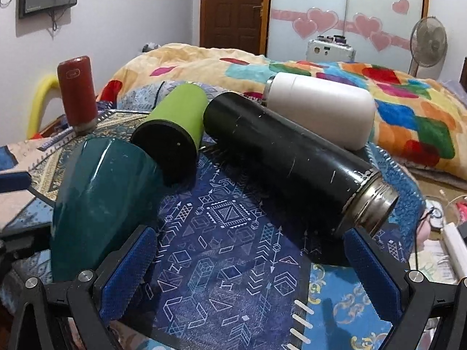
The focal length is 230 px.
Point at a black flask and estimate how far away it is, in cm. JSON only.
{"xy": [292, 165], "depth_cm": 15.7}
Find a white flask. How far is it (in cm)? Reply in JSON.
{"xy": [321, 111], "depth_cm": 24.4}
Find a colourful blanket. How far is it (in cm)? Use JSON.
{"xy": [402, 107], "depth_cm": 60.6}
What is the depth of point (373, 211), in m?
0.119
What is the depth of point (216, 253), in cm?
14.6
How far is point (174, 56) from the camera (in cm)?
75.9
